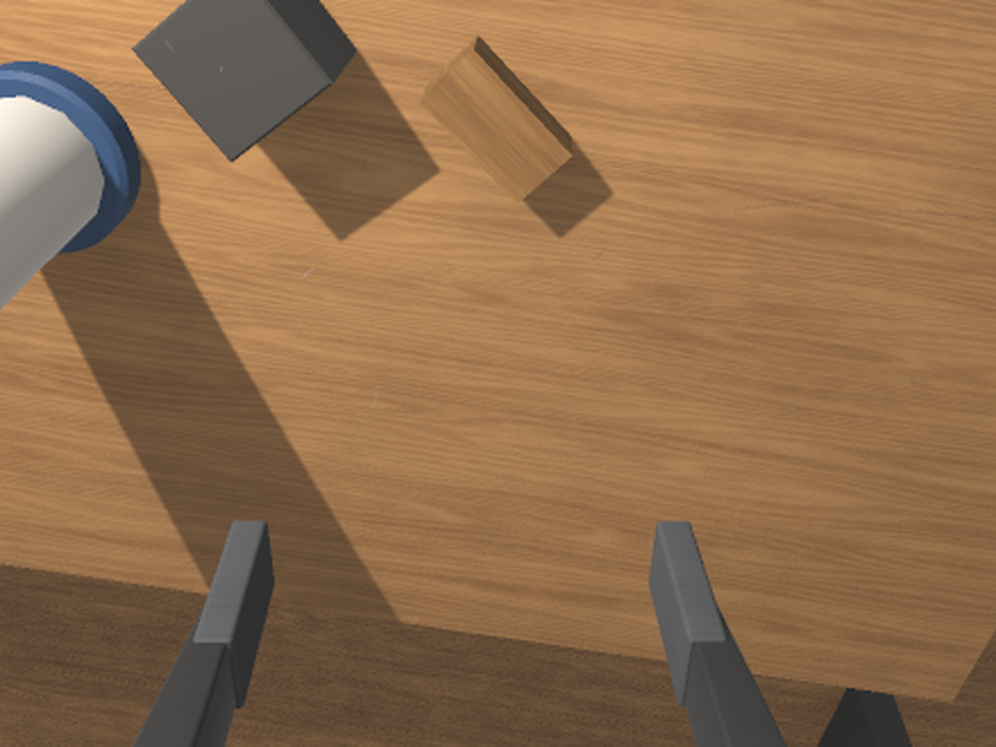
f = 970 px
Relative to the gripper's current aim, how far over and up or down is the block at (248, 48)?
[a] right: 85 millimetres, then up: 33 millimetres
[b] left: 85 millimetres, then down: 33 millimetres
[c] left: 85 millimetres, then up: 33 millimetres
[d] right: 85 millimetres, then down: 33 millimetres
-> [c] left: 85 millimetres, then up: 33 millimetres
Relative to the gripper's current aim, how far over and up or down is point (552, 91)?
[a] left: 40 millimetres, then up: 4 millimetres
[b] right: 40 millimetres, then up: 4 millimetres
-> [b] right: 40 millimetres, then up: 4 millimetres
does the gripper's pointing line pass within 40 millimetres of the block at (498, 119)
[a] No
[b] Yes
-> [b] Yes
